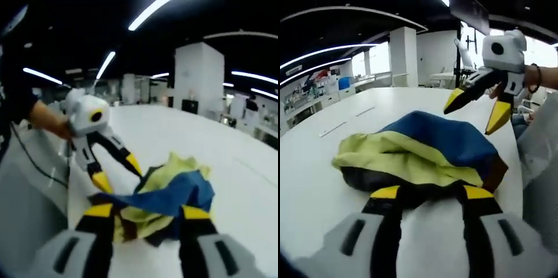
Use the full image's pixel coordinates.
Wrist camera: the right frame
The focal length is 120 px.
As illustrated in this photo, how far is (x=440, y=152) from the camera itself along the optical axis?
0.152m

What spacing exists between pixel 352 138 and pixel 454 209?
0.189m

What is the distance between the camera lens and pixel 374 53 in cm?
479.6

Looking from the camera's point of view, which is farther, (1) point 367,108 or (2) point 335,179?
(1) point 367,108

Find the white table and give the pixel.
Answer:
(303, 174)

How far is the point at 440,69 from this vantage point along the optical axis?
439.4cm

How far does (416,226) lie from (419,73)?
5.686 metres

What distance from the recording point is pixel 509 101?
0.431ft

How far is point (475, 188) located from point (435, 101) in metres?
0.478

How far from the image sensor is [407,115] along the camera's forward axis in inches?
6.99

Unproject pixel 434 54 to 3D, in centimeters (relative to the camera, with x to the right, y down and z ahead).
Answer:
(56.0, -350.1, 418.5)

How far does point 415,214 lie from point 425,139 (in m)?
0.102

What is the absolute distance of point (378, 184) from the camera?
136 mm

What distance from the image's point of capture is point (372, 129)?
35.0cm

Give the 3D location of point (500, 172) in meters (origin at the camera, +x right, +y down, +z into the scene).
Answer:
(0.101, 0.043, 0.125)

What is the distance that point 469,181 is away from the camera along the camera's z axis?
5.50 inches

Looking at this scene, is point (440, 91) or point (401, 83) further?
point (401, 83)
